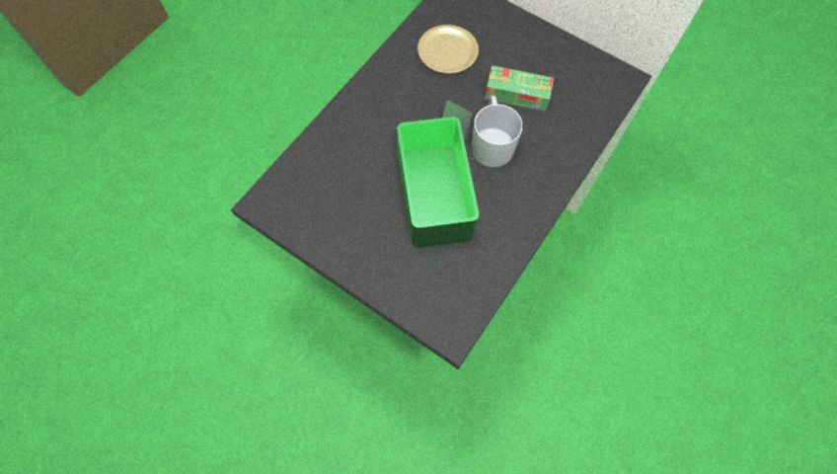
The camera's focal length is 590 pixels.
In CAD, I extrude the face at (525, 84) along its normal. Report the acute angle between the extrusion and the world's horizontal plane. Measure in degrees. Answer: 90 deg
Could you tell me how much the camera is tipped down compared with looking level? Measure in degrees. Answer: 67 deg
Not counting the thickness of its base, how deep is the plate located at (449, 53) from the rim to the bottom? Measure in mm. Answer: 9mm
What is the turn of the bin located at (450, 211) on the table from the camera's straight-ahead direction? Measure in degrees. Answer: 10 deg
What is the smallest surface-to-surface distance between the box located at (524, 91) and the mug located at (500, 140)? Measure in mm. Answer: 32mm
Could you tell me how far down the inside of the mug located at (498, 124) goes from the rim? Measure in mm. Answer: 80mm
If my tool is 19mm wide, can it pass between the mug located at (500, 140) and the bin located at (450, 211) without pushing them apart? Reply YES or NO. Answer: YES
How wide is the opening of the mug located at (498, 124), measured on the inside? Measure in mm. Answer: 90mm
